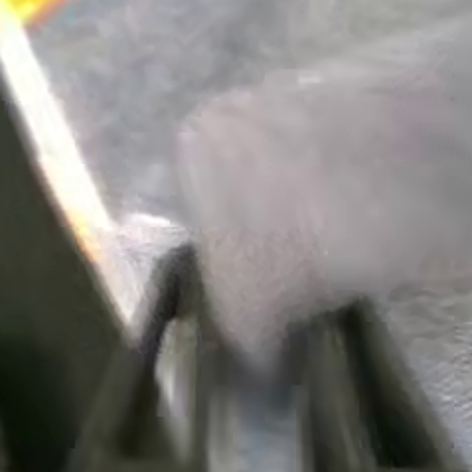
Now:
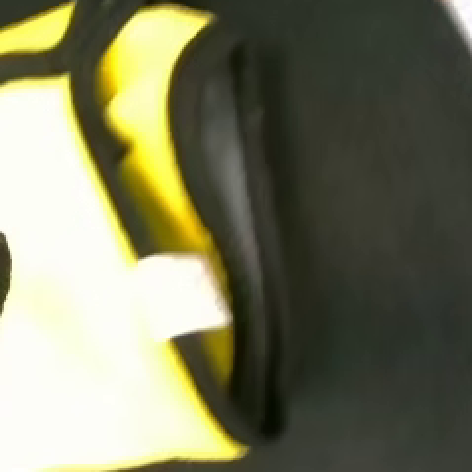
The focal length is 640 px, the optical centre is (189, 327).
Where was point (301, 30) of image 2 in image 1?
[80, 325]
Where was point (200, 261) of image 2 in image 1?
out of view
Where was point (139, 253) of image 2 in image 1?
out of view
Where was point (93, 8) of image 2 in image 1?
out of view
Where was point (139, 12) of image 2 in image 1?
out of view
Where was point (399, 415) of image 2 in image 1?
out of view
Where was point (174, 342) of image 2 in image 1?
out of view
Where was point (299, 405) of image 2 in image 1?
out of view
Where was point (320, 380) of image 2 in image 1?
out of view
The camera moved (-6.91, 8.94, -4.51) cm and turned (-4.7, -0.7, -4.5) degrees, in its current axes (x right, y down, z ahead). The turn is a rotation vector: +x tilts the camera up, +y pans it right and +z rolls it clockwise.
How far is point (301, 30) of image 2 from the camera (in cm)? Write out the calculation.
Match in image 1: (80, 325)
Lens distortion: small
With the camera's turn undone = (80, 325) rotated by (4.7, 0.7, 4.5) degrees = (90, 264)
Disparity in y = 264 - 30 = 234 px
Pixels from centre = 264 - 327 = -63 px
Depth = (focal length × move down - pixels from centre × move ahead) / disparity = (640 × 8.94 - (-63) × (-4.51)) / 234 = (5721.6 - 284.13) / 234 = 5437.47 / 234 = 23.2 cm
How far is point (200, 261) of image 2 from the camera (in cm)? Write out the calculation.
Match in image 1: out of view, so can't triangulate
Depth by eye ≈ 20.2 cm
